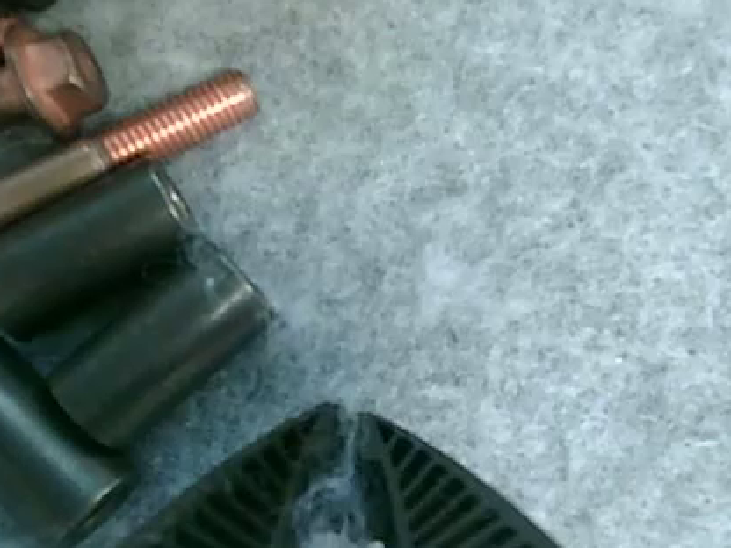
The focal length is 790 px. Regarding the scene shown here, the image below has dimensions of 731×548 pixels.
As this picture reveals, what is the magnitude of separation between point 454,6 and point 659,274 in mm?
63

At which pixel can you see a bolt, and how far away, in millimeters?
(30, 190), 139 millimeters

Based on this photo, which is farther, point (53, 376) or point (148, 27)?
point (148, 27)

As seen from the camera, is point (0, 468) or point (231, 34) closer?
point (0, 468)

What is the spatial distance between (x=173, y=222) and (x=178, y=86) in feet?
0.103

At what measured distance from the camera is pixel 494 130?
14.6cm

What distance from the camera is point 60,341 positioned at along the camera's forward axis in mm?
142

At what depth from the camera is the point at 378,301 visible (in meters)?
0.142

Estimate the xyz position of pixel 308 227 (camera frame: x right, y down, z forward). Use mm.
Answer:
(-10, -8, 144)

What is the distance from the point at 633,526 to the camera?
135 mm

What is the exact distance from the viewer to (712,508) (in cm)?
13.5

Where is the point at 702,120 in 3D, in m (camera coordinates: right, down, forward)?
(0.062, -0.029, 0.145)

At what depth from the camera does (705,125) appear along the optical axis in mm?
145

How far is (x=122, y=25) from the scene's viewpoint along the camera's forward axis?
0.152 m

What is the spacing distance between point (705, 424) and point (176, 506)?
0.299 feet

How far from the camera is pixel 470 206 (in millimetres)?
144

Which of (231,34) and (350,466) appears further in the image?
(231,34)

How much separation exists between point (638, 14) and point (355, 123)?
58 mm
